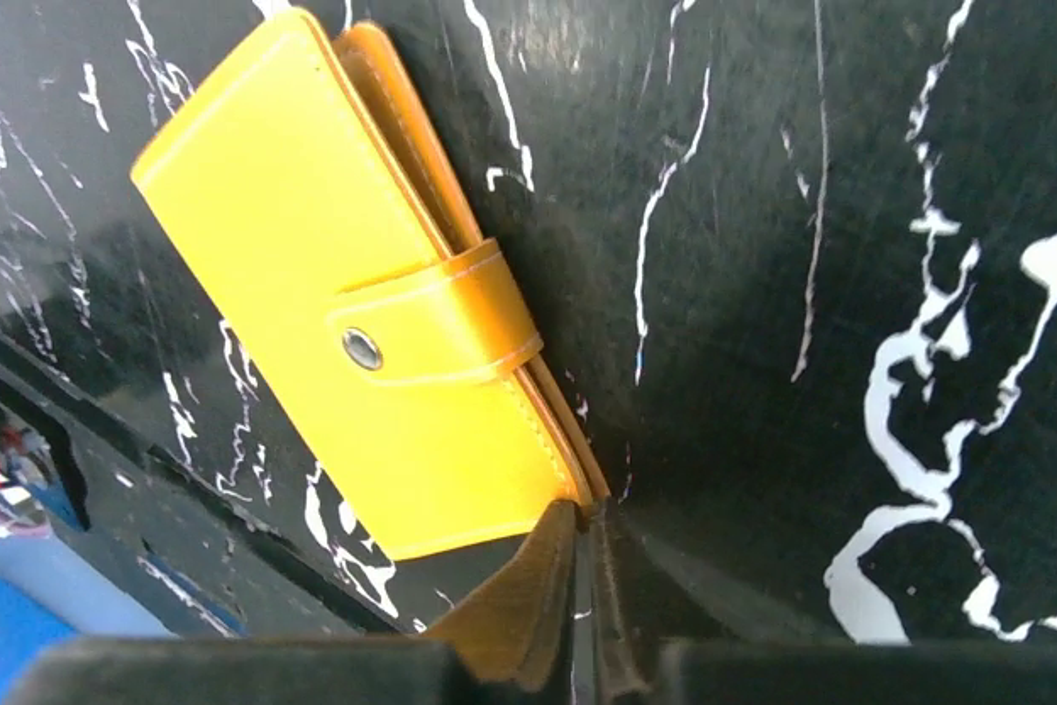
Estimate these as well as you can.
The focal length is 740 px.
How much length does the wallet seen at column 293, row 178 have? I need it in centimetres. Round it. -> 10 centimetres
